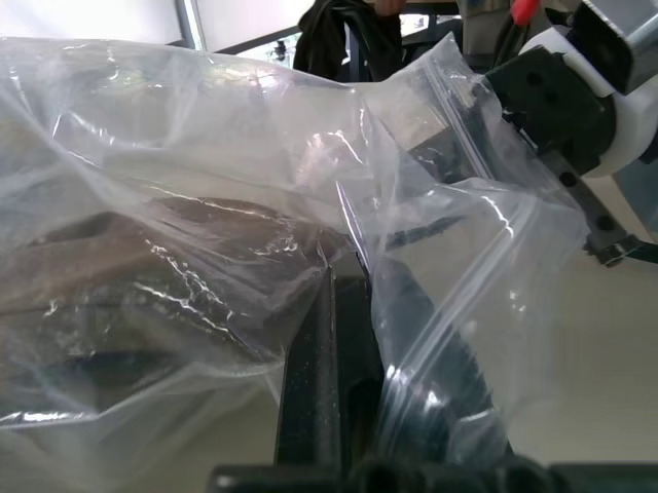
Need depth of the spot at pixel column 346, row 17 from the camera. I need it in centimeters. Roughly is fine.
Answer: 94 cm
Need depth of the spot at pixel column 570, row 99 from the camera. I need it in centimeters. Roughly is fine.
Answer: 15 cm
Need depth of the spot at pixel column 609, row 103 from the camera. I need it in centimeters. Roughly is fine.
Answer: 15 cm
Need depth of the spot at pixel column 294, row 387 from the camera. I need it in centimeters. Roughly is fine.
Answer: 7 cm
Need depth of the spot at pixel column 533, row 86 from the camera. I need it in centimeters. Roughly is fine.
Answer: 15 cm
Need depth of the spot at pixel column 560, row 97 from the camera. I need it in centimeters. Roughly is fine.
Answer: 15 cm
